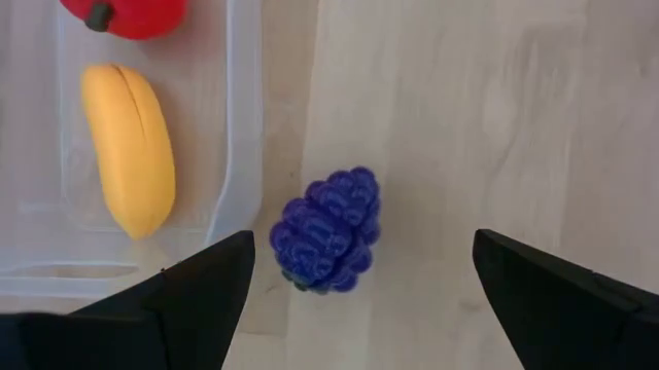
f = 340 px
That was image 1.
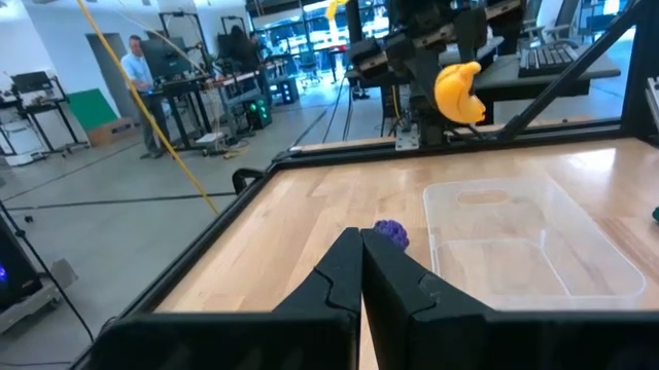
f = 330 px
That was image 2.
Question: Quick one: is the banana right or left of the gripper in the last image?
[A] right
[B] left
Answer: A

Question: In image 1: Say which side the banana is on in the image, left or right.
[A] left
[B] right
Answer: A

